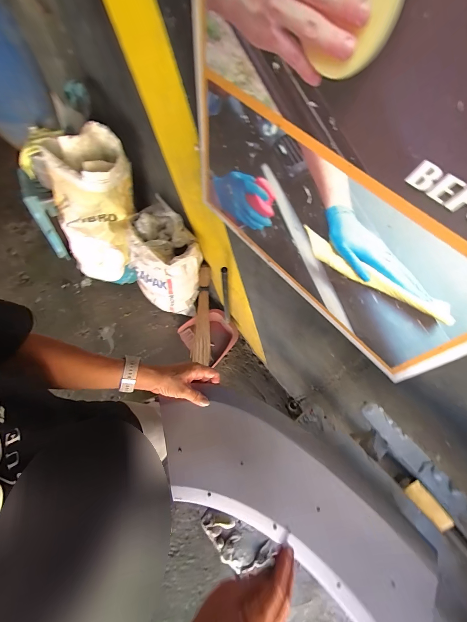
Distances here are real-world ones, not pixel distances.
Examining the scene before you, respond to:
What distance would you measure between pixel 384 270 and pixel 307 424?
0.356 m

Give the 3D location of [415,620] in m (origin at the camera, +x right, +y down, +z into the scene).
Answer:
(0.284, 0.483, 0.418)

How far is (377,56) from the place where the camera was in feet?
1.123

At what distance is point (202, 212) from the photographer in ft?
4.119

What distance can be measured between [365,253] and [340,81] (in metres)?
0.274

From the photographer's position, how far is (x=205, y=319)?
154.9cm

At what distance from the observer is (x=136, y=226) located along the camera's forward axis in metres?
1.274

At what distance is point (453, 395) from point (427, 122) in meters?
0.555

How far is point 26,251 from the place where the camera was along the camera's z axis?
180.4 cm

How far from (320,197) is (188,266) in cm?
81.4

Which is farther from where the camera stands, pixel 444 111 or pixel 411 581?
pixel 411 581

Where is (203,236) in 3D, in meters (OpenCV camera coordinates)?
(-0.146, -0.365, 1.312)

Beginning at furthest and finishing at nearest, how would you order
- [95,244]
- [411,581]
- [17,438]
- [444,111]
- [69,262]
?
[69,262]
[95,244]
[411,581]
[444,111]
[17,438]

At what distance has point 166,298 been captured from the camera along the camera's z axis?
4.704ft

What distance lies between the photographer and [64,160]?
1.205m

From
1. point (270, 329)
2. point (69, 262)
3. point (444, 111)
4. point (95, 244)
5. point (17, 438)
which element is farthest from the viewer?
point (69, 262)

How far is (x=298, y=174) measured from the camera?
1.786 feet

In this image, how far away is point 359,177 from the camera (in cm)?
44.6

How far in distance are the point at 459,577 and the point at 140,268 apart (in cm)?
136.2

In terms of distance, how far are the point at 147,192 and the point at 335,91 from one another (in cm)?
131.3

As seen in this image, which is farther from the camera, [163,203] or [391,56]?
[163,203]

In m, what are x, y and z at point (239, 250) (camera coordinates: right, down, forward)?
(0.021, -0.225, 0.997)

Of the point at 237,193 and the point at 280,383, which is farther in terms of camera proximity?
the point at 280,383
